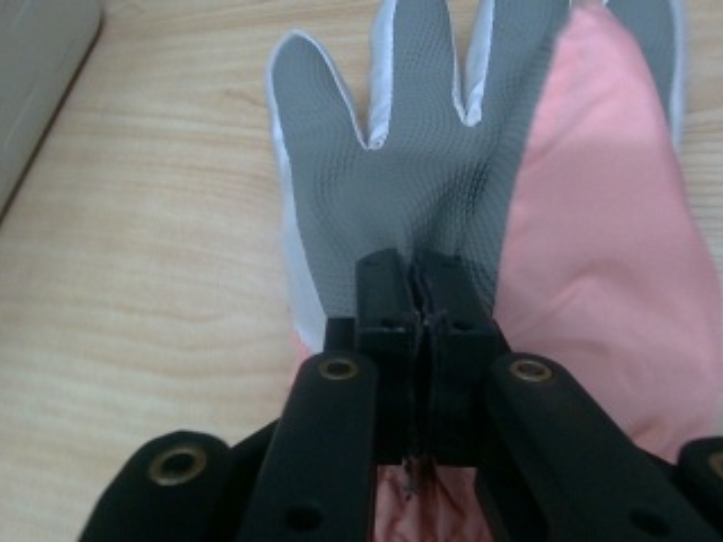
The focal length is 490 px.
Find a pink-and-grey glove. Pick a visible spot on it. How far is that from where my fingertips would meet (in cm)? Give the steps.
Where the fingertips would meet: at (394, 308), depth ≈ 11.2 cm
Pink-and-grey glove: at (507, 168), depth ≈ 14.5 cm
Forward = object depth - fingertip depth = 14.5 - 11.2 = 3.3 cm
Right of the fingertips ≈ 3.6 cm
Down from the fingertips ≈ -3.9 cm
Straight-line distance = √(forward² + right² + down²) = √(3.3² + 3.6² + (-3.9)²) = 6.2 cm
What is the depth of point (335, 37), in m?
0.202
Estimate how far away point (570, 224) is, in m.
0.128
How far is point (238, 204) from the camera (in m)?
0.179
